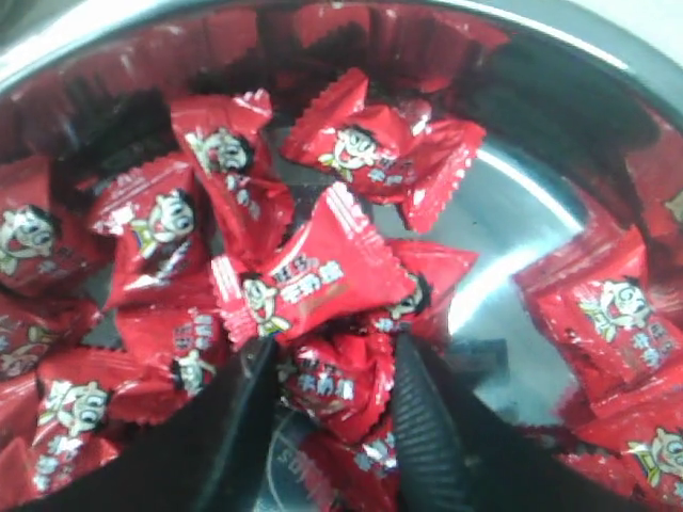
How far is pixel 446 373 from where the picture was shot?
98 mm

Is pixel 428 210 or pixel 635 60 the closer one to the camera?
pixel 635 60

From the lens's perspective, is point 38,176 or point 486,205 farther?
point 486,205

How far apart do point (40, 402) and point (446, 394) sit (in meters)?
0.093

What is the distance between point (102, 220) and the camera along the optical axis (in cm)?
12.1

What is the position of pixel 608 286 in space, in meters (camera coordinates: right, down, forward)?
(0.066, 0.013, 0.130)

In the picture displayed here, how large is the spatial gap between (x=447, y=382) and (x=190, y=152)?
0.073 metres

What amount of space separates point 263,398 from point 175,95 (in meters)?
0.069

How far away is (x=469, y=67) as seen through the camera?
0.115m

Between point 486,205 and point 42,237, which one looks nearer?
point 42,237

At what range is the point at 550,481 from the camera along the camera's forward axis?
6.6 cm

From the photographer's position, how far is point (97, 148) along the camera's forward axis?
124 mm

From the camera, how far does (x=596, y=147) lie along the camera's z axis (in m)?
0.120

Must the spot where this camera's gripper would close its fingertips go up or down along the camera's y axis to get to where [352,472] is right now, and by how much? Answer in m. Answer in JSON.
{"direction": "down", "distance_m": 0.024}

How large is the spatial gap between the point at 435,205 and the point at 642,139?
4.5 centimetres

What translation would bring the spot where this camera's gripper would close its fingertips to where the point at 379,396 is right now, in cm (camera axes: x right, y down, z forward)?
(0.9, 0.5, -0.2)

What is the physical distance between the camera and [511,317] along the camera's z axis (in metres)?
0.139

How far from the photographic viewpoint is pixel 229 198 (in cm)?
11.7

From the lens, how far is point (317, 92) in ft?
0.416

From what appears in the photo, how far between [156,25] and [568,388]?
131mm

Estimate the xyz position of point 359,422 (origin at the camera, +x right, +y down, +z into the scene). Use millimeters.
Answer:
(4, 43, 120)

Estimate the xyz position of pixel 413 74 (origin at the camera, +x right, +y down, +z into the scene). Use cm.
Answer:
(1.7, -3.7, 12.1)

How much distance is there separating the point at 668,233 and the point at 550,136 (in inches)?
1.46

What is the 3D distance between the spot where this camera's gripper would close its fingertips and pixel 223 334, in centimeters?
3.0

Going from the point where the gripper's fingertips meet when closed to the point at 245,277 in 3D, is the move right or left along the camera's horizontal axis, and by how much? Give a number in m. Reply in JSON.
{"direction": "left", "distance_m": 0.020}
